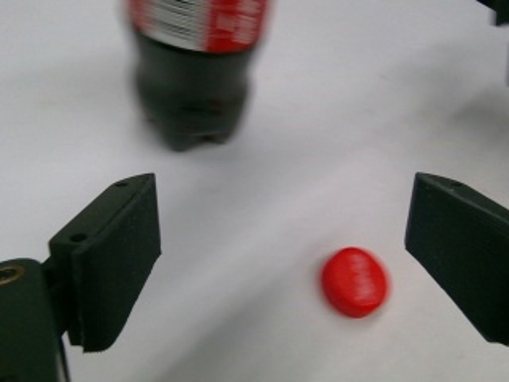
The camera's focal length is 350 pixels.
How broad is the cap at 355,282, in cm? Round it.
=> 3 centimeters
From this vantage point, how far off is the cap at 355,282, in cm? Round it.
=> 16 centimeters
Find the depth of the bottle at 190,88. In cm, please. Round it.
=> 16 centimeters
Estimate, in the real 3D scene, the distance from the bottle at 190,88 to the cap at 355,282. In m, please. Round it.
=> 0.12 meters
